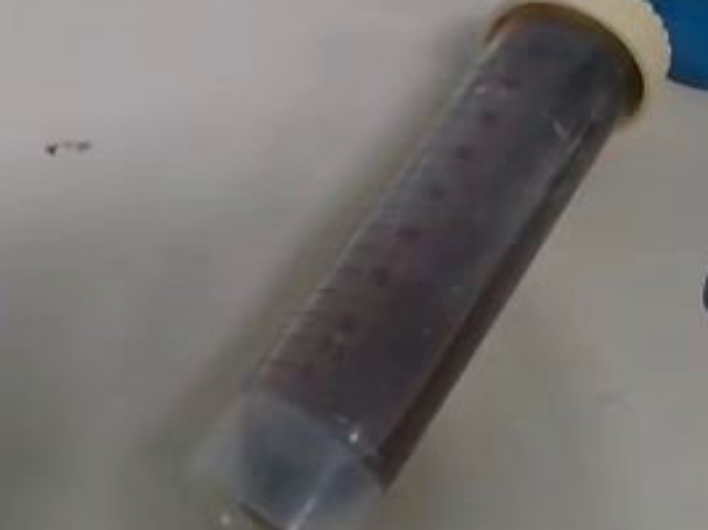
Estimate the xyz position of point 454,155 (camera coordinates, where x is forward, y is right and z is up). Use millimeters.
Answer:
(174, 16, 18)

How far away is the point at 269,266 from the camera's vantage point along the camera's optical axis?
19.2cm

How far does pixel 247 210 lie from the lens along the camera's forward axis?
0.653 feet

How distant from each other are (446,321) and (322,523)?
35mm

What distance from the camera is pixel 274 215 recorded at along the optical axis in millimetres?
199

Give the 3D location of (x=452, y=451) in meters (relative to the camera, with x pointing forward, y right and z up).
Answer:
(0.172, 0.015, -0.030)

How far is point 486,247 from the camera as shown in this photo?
165 mm

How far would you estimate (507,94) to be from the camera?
0.18 meters

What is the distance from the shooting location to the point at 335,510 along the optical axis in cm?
14.6

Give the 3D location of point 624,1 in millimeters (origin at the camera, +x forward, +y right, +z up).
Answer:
(189, 48, 47)

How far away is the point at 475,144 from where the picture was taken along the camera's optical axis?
0.574 feet

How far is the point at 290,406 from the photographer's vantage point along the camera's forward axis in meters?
0.15

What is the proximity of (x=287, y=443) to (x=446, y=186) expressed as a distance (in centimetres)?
4.9

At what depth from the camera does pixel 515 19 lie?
194 mm
